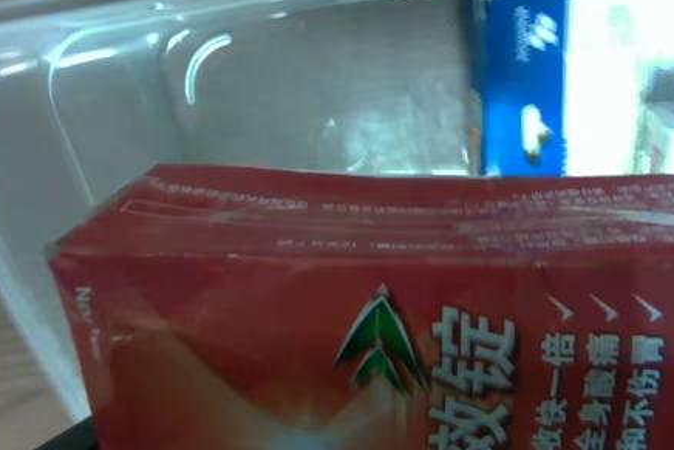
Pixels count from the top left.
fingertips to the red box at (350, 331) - 4.5cm
